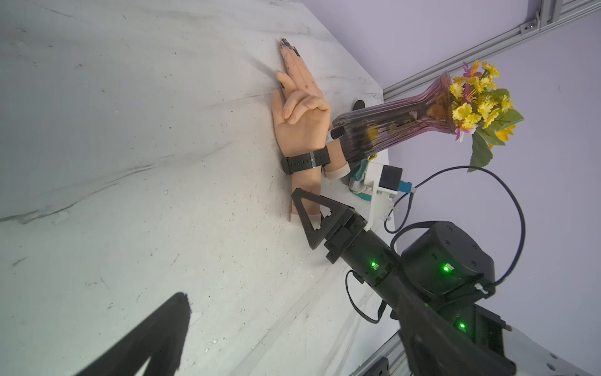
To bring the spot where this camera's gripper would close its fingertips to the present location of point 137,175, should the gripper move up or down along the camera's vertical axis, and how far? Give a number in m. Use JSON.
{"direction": "up", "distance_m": 0.059}

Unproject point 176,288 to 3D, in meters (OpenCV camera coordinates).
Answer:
(-0.125, 0.101, 0.220)

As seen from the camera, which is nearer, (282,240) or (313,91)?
(282,240)

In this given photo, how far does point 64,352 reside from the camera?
0.530 ft

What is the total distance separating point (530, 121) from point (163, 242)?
81.8cm

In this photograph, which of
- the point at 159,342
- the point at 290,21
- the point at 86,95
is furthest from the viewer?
the point at 290,21

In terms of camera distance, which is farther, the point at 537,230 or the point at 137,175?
the point at 537,230

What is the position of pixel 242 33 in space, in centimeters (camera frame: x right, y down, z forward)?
(-8.3, -22.2, 33.0)

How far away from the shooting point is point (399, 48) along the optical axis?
2.007 ft

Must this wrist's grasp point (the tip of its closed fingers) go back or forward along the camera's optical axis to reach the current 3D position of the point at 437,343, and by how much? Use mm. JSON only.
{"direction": "back", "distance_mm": 25}

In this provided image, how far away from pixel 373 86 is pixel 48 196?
765 mm

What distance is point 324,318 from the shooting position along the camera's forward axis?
0.38 meters

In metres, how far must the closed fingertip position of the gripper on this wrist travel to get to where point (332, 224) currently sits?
0.18

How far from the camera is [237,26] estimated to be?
32.5cm

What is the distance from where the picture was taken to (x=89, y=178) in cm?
18.5

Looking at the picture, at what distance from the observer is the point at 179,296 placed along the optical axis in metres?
0.09

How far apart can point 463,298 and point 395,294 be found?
67mm

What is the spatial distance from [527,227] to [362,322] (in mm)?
464

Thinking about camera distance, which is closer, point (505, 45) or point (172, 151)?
point (172, 151)

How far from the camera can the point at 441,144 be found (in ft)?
2.17

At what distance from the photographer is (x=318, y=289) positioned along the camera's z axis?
0.38m

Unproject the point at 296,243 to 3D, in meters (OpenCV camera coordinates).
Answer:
(0.002, 0.091, 0.353)

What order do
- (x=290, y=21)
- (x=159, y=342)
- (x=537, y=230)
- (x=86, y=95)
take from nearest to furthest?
(x=159, y=342) < (x=86, y=95) < (x=290, y=21) < (x=537, y=230)

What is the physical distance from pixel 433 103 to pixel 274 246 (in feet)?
1.07

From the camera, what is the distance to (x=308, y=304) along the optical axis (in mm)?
351

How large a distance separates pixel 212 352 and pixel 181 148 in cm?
21.8

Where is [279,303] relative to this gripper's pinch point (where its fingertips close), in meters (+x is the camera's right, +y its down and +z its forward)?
(-0.023, 0.112, 0.216)
